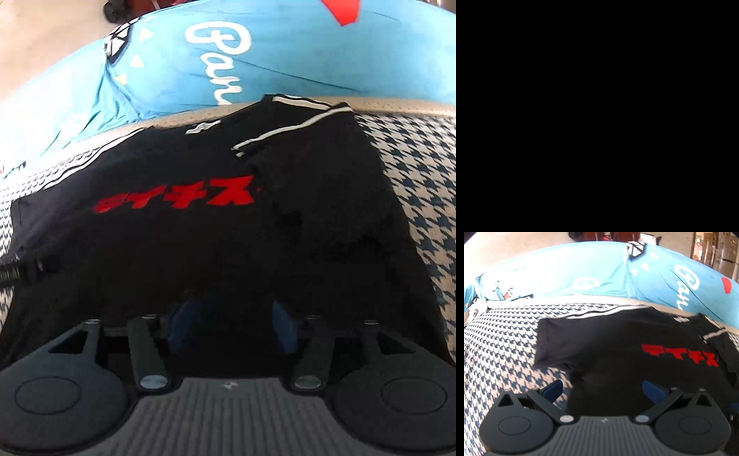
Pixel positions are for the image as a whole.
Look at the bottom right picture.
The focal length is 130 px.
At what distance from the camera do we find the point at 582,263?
298mm

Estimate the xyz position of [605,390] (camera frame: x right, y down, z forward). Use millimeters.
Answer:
(2, 54, 170)

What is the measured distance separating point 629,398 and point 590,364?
0.077 metres

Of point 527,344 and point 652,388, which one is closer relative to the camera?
point 652,388

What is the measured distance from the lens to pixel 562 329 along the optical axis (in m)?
0.245

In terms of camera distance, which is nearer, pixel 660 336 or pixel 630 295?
pixel 660 336

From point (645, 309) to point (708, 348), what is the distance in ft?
0.579

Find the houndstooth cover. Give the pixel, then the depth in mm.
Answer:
[501, 352], 221 mm

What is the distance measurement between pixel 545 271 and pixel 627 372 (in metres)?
0.383

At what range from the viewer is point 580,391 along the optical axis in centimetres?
16.7

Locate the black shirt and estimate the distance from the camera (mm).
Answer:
(619, 356), 204 mm

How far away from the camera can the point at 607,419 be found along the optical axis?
0.061 m

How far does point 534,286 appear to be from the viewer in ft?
1.141

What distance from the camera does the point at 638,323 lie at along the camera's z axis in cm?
25.2

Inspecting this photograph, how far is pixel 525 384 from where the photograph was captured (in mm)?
181

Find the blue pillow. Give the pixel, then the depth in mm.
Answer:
(584, 273), 313 mm

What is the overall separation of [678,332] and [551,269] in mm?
392

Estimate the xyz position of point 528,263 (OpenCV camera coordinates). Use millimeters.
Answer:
(-261, -298, 305)

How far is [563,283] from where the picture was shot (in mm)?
335

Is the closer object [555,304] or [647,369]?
[647,369]
